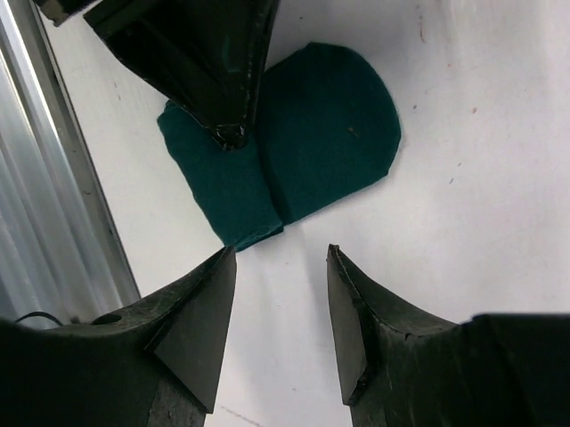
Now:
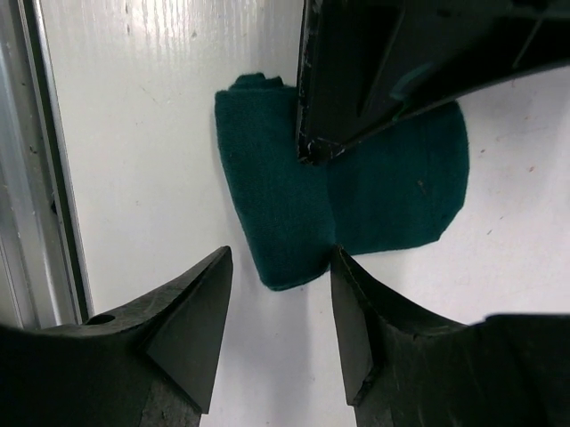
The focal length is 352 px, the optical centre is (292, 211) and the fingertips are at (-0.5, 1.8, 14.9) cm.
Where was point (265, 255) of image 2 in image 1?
[229, 234]
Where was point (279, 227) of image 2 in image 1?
[231, 208]
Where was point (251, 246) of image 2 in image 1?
[217, 232]
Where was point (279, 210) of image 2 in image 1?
[228, 195]
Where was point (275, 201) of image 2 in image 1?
[223, 189]
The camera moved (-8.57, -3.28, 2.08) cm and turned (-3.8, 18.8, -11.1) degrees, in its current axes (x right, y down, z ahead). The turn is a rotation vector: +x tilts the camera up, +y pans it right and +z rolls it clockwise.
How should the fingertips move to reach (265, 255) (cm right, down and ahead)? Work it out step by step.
Same point in image 1: (229, 234)
Lens distortion: small
Corrected for the turn = (229, 234) rotated by (3.8, -18.8, 11.1) degrees = (97, 186)
Parallax in x = 97 − 265 = -168 px
Pixels from centre = 97 − 292 = -195 px
Depth = (focal length × move right − pixels from centre × move ahead) ÷ parallax = (352 × (-8.57) − (-195) × 2.08) ÷ (-168) = (-3016.64 − (-405.6)) ÷ (-168) = -2611.04 ÷ (-168) = 15.5 cm
Right of the camera = (x − centre x) × depth ÷ focal length = (265 − 292) × 15.5 ÷ 352 = -1.2 cm
Down from the camera = (y − centre y) × depth ÷ focal length = (255 − 211) × 15.5 ÷ 352 = 1.9 cm
Offset = (right, down, depth) − fingertips = (-1.2, 1.9, 15.5) − (-0.5, 1.8, 14.9) = (-0.7, 0.1, 0.6) cm
Would the fingertips close on that exact spot? yes
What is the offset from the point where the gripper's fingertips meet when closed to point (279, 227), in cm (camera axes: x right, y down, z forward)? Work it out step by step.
Same point in image 1: (231, 208)
Lens distortion: small
Corrected for the turn = (231, 208) rotated by (3.8, -18.8, 11.1) degrees = (105, 157)
Parallax in x = 105 − 279 = -174 px
Pixels from centre = 105 − 292 = -187 px
Depth = (focal length × move right − pixels from centre × move ahead) ÷ parallax = (352 × (-8.57) − (-187) × 2.08) ÷ (-174) = (-3016.64 − (-388.96)) ÷ (-174) = -2627.68 ÷ (-174) = 15.1 cm
Right of the camera = (x − centre x) × depth ÷ focal length = (279 − 292) × 15.1 ÷ 352 = -0.6 cm
Down from the camera = (y − centre y) × depth ÷ focal length = (227 − 211) × 15.1 ÷ 352 = 0.7 cm
Offset = (right, down, depth) − fingertips = (-0.6, 0.7, 15.1) − (-0.5, 1.8, 14.9) = (-0.1, -1.1, 0.2) cm
Would the fingertips close on that exact spot? maybe
